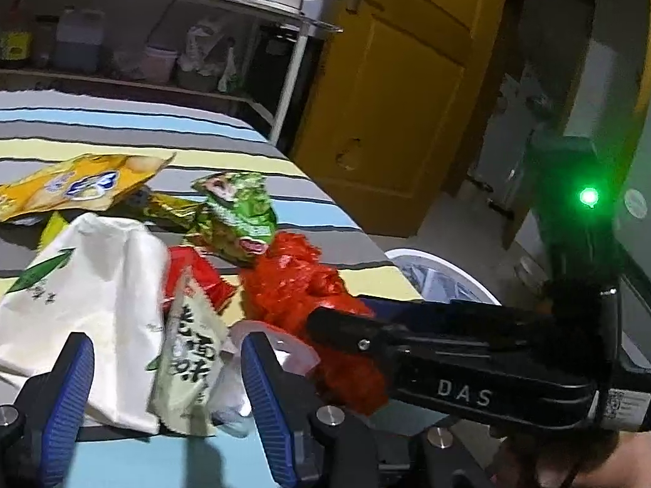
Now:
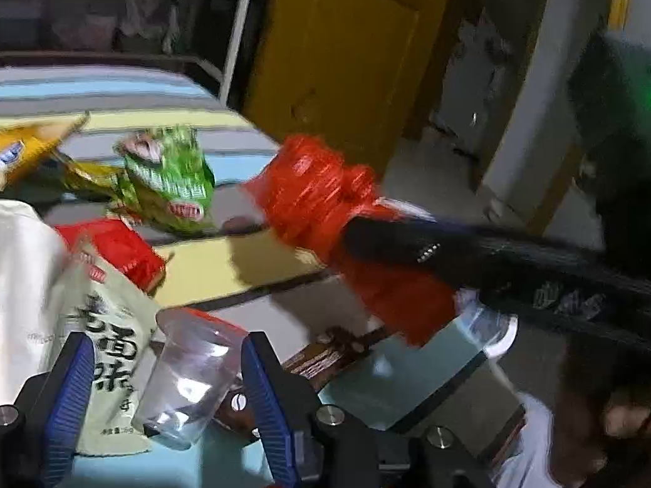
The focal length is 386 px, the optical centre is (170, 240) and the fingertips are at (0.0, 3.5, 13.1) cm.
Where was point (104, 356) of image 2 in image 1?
[190, 354]
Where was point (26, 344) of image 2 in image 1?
[145, 335]
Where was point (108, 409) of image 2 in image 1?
[188, 397]
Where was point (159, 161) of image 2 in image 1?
[232, 201]
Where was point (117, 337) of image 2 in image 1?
[200, 342]
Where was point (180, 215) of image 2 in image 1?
[247, 250]
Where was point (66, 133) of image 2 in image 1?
[157, 168]
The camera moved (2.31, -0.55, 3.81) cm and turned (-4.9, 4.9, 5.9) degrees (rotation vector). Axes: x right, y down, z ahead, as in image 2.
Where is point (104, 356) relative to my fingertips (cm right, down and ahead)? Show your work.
Same point in image 1: (190, 354)
Lens distortion: small
With the camera's turn undone = (190, 354) rotated by (4.9, -4.9, -5.9) degrees = (167, 318)
Parallax in x = 167 - 104 = 63 px
Pixels from centre = 167 - 170 = -3 px
Depth = (focal length * move right - pixels from centre * move ahead) / parallax = (386 * 2.31 - (-3) * 3.81) / 63 = (891.66 - (-11.43)) / 63 = 903.09 / 63 = 14.3 cm
Right of the camera ~ -2.6 cm
Down from the camera ~ 4.5 cm
Offset = (right, down, depth) - fingertips = (-2.6, 4.5, 14.3) - (0.0, 3.5, 13.1) = (-2.6, 1.0, 1.2) cm
Would the fingertips close on that exact spot? maybe
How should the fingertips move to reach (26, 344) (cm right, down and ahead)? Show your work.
Same point in image 1: (145, 335)
Lens distortion: too large to triangulate
Estimated depth ~ 11.7 cm
Right of the camera ~ -4.7 cm
Down from the camera ~ 3.4 cm
Offset = (right, down, depth) - fingertips = (-4.7, 3.4, 11.7) - (0.0, 3.5, 13.1) = (-4.7, -0.1, -1.4) cm
Would the fingertips close on that exact spot? maybe
